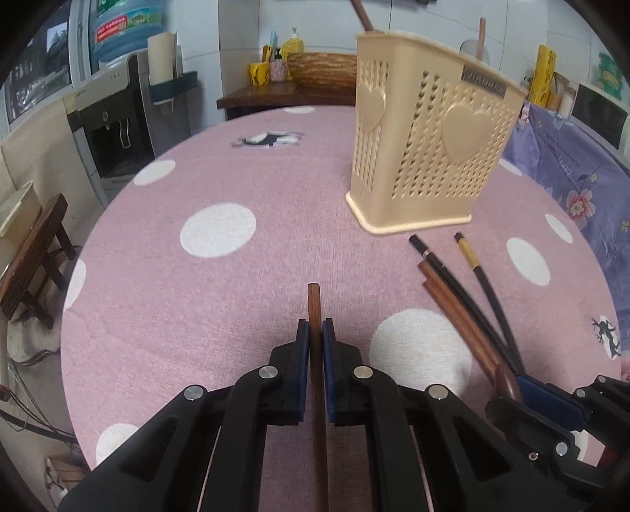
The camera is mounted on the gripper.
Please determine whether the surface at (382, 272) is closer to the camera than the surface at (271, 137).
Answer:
Yes.
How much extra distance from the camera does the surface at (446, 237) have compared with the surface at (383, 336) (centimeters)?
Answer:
6.1
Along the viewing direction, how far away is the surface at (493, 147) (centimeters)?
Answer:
14.7
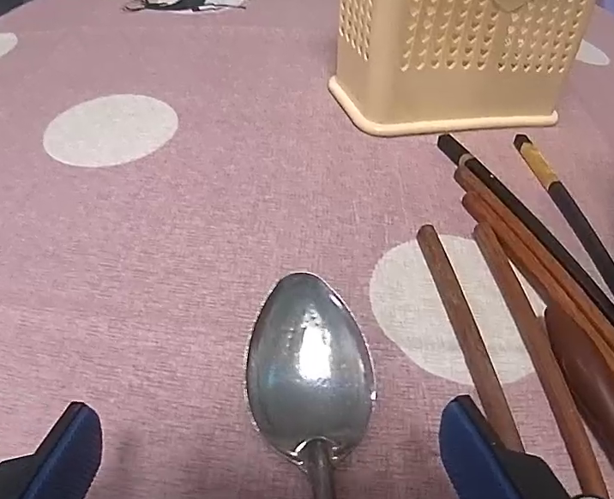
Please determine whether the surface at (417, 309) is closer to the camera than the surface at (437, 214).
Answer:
Yes.
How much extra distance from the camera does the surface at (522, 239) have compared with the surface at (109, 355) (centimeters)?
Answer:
4.5
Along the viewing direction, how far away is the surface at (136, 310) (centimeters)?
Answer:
17.1
